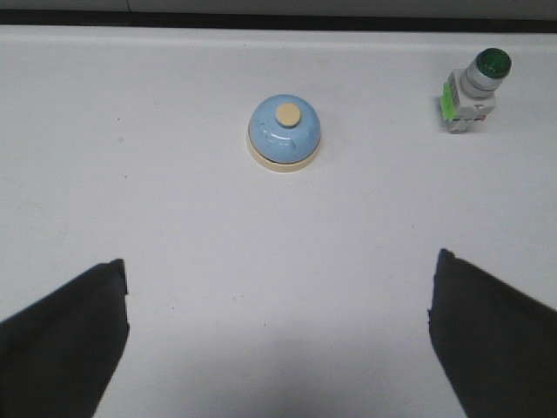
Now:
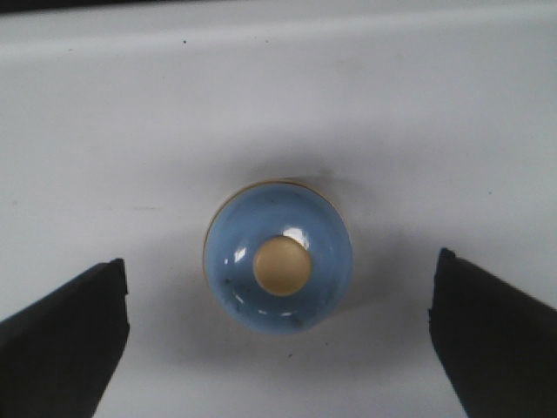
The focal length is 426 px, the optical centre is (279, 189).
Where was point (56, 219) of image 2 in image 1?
[169, 113]
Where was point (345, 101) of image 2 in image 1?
[316, 75]
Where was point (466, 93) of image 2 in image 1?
[376, 77]
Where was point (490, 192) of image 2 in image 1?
[388, 120]
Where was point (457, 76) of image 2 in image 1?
[371, 69]
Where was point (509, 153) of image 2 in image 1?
[398, 104]
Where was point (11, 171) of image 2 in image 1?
[150, 91]
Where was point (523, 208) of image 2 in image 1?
[405, 129]
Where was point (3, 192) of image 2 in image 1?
[144, 100]
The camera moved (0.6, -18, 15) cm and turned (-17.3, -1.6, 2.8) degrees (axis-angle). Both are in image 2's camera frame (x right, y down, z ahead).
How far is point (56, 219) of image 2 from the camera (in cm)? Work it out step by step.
In image 1: (169, 113)
Lens distortion: small
With the camera's turn undone = (169, 113) rotated by (17.3, 1.6, -2.8) degrees = (163, -25)
Disparity in y = -25 - 219 = -244 px
Pixels from centre = -25 - 189 = -214 px
Depth = (focal length * move down - pixels from centre * move ahead) / disparity = (426 * (-18) - (-214) * 15) / (-244) = (-7668 - (-3210)) / (-244) = -4458 / (-244) = 18.3 cm
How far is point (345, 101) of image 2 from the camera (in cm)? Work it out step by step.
In image 1: (316, 75)
Lens distortion: small
With the camera's turn undone = (316, 75) rotated by (17.3, 1.6, -2.8) degrees = (324, -83)
Disparity in y = -83 - 101 = -184 px
Pixels from centre = -83 - 189 = -272 px
Depth = (focal length * move down - pixels from centre * move ahead) / disparity = (426 * (-18) - (-272) * 15) / (-184) = (-7668 - (-4080)) / (-184) = -3588 / (-184) = 19.5 cm
